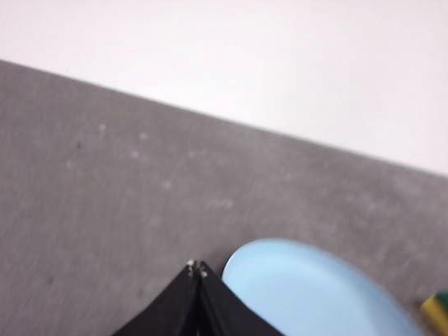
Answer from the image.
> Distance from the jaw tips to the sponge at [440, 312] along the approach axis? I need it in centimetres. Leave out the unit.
22
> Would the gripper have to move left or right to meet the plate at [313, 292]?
right
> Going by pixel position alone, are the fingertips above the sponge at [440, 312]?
yes
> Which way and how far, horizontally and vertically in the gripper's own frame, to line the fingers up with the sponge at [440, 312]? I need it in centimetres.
right by 26, then down by 19
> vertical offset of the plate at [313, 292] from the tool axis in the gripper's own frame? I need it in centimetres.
down by 16
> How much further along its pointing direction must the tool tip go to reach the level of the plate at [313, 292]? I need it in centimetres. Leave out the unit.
22
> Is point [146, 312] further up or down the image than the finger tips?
down
